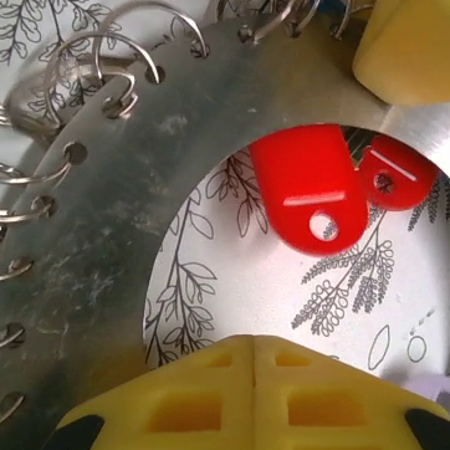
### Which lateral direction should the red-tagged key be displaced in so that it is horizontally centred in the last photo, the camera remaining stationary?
Left.

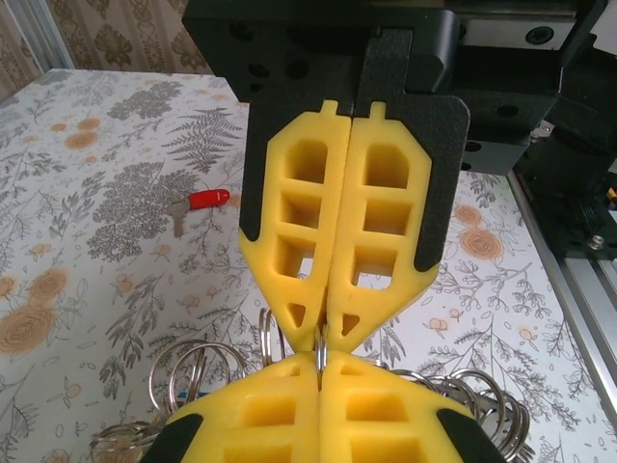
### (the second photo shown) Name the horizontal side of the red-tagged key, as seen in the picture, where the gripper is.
Right.

